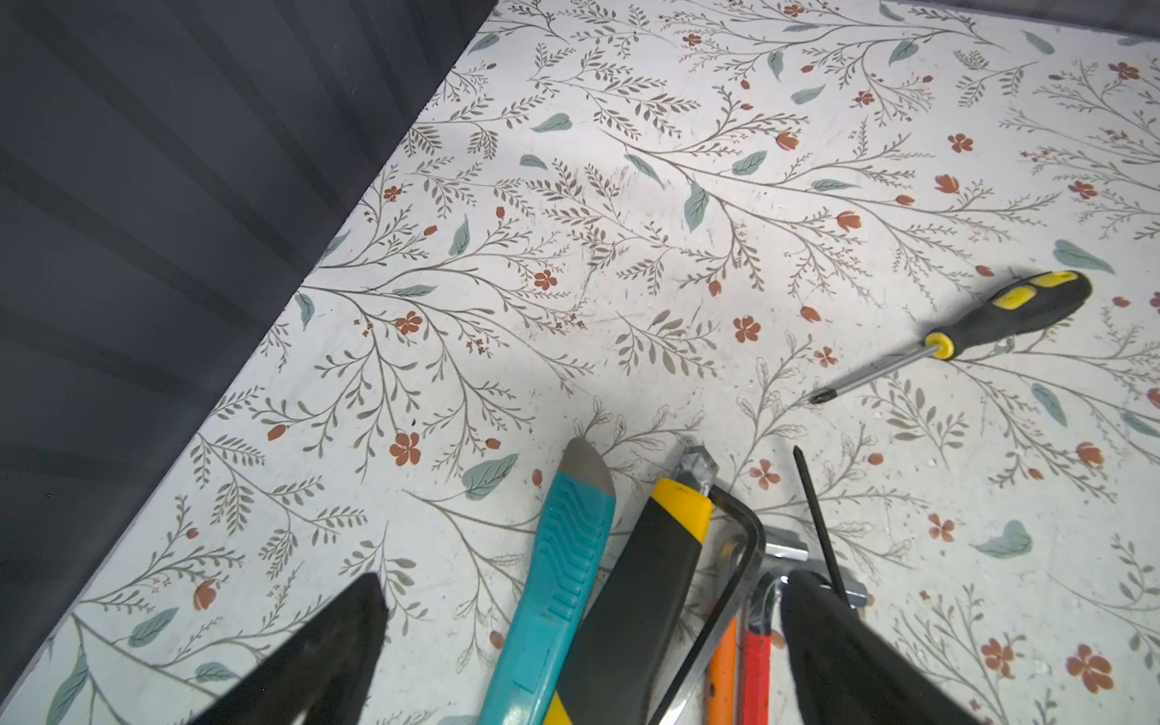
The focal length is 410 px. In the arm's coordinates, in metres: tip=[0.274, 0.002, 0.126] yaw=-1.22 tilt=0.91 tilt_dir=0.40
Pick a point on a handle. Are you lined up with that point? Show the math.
Handle: at (630, 623)
Going straight down, the gripper lands at: (592, 583)
Error right in the image: about 0.016 m
Error up in the image: about -0.014 m
Image right, in the arm's axes = (cos(yaw), sin(yaw)) = (cos(-1.22), sin(-1.22)) = (0.344, -0.939)
Image up, in the arm's axes = (-sin(yaw), cos(yaw)) = (0.939, 0.344)
Move = error right * image right + error up * image up = 0.016 * (0.344, -0.939) + (-0.014) * (0.939, 0.344) = (-0.008, -0.020) m
Goal = tip + move = (0.274, 0.002) + (-0.008, -0.020) = (0.266, -0.018) m
Distance to move = sqrt((-0.008)^2 + (-0.020)^2) = 0.022 m
Lined up (within 0.02 m)? 0.022 >= 0.02, so no
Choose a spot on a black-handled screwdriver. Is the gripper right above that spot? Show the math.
Black-handled screwdriver: at (1033, 303)
Going straight down, the gripper lands at: (592, 583)
Error right in the image: about 0.236 m
Error up in the image: about 0.121 m
Image right, in the arm's axes = (cos(yaw), sin(yaw)) = (cos(-1.22), sin(-1.22)) = (0.344, -0.939)
Image up, in the arm's axes = (-sin(yaw), cos(yaw)) = (0.939, 0.344)
Move = error right * image right + error up * image up = 0.236 * (0.344, -0.939) + 0.121 * (0.939, 0.344) = (0.195, -0.180) m
Goal = tip + move = (0.274, 0.002) + (0.195, -0.180) = (0.469, -0.178) m
Distance to move = sqrt(0.195^2 + (-0.180)^2) = 0.265 m
Lined up (within 0.02 m)? 0.265 >= 0.02, so no
